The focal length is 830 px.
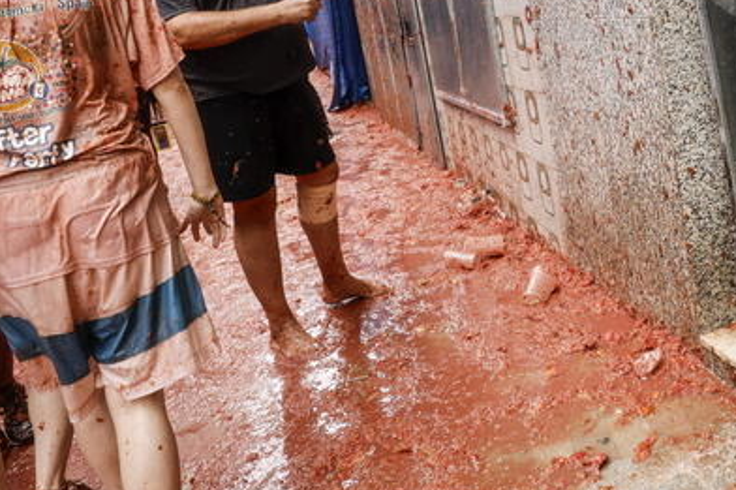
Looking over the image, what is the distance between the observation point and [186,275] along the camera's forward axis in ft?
7.69

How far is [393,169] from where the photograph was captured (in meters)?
7.37

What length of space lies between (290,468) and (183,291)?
971 millimetres

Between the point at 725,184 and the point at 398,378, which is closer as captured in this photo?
the point at 725,184

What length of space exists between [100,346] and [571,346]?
1.76m

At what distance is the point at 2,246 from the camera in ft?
7.12

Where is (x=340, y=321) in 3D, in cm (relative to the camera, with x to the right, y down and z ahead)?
(-11, 36, 416)

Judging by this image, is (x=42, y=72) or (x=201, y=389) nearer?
(x=42, y=72)

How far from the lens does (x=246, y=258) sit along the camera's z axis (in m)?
3.83

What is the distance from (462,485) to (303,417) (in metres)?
0.89

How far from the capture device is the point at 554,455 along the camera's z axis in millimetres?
2624

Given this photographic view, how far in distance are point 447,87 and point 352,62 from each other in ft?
18.9

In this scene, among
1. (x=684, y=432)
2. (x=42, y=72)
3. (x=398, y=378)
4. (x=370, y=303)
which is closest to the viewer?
(x=42, y=72)

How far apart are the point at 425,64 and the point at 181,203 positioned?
276 cm

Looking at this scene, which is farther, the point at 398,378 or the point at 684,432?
the point at 398,378

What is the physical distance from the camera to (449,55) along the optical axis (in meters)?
5.54

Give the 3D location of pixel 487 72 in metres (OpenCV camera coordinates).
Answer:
(0.69, -0.99, 4.63)

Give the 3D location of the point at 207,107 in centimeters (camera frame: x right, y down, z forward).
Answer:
(-65, -58, 351)

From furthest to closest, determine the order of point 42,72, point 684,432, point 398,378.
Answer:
point 398,378 → point 684,432 → point 42,72

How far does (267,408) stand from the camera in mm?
3503

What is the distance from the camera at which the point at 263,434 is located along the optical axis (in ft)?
10.8

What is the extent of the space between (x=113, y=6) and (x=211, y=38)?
1048 millimetres

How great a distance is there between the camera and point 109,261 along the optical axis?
7.21ft
